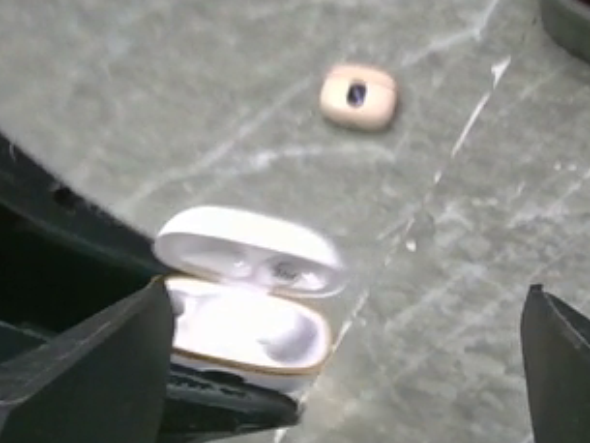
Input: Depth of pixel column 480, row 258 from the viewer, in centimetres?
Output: 49.3 centimetres
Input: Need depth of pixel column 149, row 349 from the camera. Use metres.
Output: 0.141 metres
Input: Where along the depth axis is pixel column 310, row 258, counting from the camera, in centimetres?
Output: 20.7 centimetres
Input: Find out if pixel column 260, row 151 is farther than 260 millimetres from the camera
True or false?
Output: true
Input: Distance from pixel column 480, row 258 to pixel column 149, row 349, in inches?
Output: 15.0 inches
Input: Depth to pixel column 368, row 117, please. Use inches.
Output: 20.7 inches
